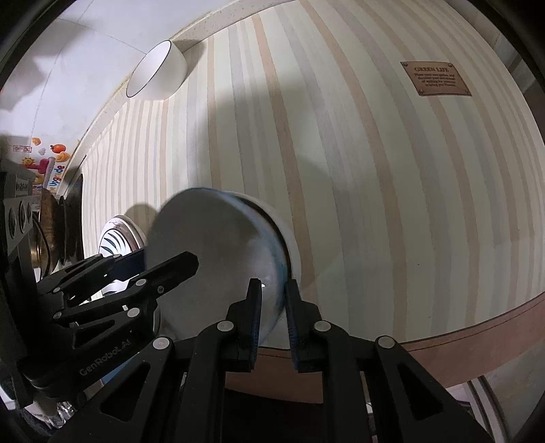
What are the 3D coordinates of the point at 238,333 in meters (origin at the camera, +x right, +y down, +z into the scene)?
(-0.013, 0.040, 0.075)

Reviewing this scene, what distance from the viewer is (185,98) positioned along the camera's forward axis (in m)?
0.247

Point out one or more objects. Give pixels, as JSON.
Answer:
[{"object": "brown label", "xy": [436, 80]}]

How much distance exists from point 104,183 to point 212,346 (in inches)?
18.80

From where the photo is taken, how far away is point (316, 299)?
0.592 ft

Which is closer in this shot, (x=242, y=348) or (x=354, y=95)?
(x=242, y=348)

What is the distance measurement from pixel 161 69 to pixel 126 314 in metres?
0.306

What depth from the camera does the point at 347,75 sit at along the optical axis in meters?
0.159

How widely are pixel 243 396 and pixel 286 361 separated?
4.01 inches

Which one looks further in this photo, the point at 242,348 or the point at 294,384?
the point at 294,384

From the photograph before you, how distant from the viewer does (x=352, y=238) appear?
0.167 m

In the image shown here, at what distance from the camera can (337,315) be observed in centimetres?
17.2

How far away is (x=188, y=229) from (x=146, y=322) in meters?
0.079

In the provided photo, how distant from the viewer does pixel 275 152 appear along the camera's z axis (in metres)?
0.192

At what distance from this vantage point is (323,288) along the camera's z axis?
178 mm

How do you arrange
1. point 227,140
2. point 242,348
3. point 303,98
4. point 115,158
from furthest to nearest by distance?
point 115,158 > point 227,140 > point 303,98 > point 242,348

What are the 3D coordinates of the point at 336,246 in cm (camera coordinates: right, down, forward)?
(5.5, 1.3, 17.3)

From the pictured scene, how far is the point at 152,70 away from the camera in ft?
0.837
